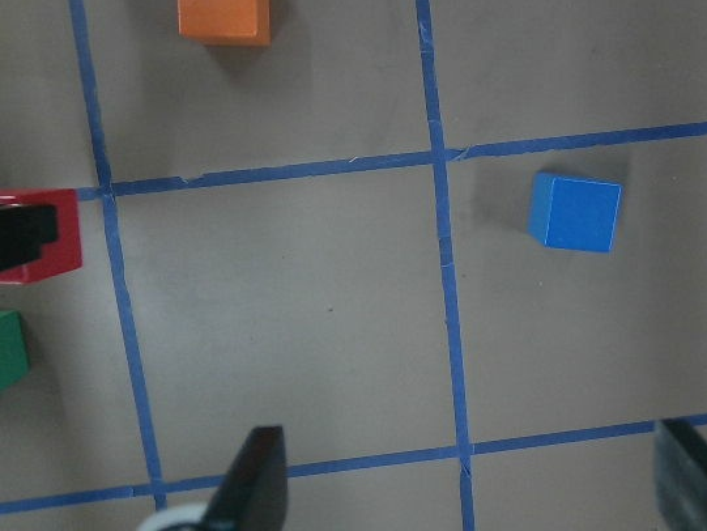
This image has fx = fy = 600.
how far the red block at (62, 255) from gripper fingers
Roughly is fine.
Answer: 29 cm
